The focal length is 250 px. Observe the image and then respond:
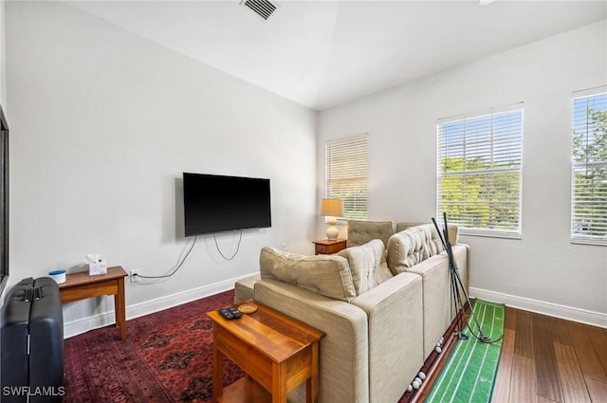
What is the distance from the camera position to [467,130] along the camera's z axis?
3.35 m

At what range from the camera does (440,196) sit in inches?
140

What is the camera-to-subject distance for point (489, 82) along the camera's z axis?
315cm

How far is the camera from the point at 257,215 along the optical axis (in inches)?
151

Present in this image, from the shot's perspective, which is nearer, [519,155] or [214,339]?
[214,339]

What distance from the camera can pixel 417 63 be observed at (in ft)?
10.9

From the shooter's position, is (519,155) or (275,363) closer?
(275,363)

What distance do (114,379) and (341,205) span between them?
3.42 meters

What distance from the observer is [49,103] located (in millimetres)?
2268

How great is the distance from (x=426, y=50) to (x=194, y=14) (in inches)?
103

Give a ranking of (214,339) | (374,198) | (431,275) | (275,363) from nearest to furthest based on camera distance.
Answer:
(275,363), (214,339), (431,275), (374,198)

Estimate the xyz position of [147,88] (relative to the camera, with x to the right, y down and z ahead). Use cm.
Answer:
(-173, -125, 283)

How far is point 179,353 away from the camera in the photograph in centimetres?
209

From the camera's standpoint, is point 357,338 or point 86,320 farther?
point 86,320

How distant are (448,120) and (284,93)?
99.2 inches

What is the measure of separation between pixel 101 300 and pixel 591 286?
4931 millimetres

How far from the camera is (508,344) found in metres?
2.22

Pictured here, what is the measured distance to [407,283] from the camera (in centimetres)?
166

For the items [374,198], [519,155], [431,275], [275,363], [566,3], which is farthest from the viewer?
[374,198]

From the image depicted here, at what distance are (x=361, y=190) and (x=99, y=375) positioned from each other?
3.91m

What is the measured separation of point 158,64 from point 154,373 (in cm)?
305

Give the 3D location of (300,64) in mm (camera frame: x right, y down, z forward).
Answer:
(-45, -1841, 3432)

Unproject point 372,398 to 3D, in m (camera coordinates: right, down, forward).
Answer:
(0.36, 1.02, 1.32)
